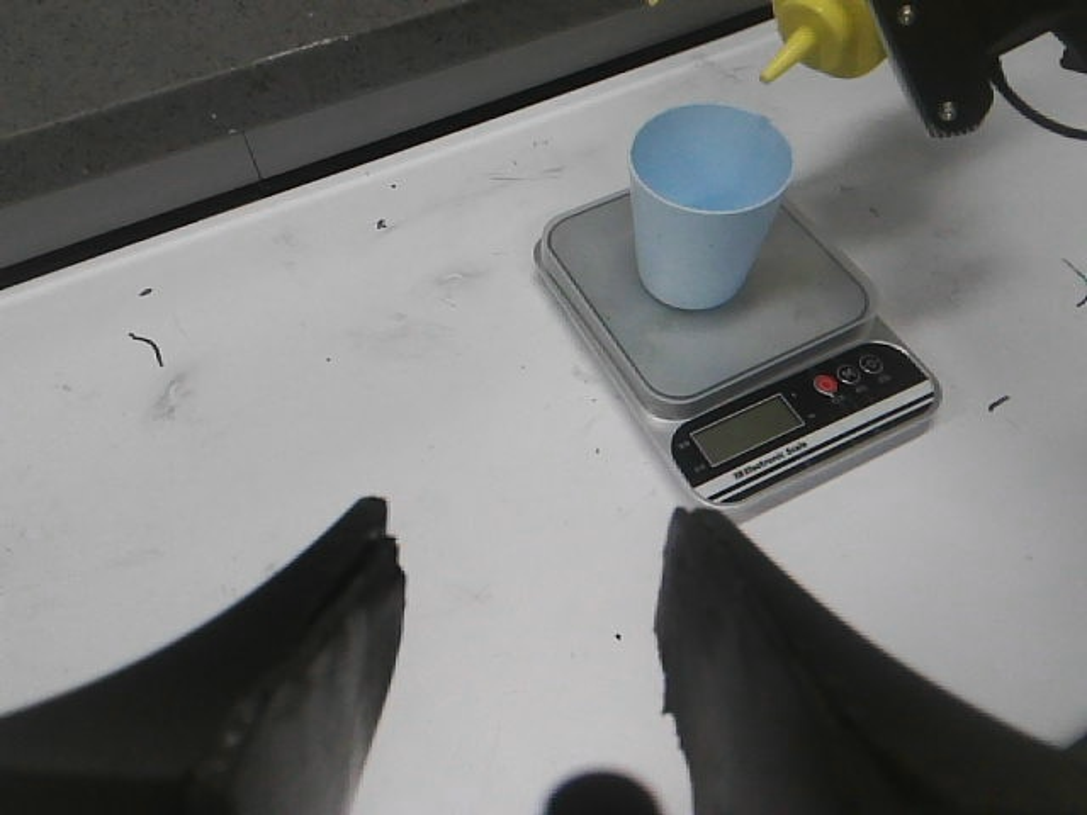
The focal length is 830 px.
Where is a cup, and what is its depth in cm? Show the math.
Position in the image: (710, 165)
Edges: (710, 104), (710, 306)
Apparent size = 306 − 104 = 202 px
Physical size ≈ 9.9 cm
Depth = focal length × physical size / apparent size = 830 × 9.9 / 202 = 40.7 cm
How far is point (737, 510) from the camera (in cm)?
39.6
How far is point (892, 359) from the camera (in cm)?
43.6
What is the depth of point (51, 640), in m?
0.39
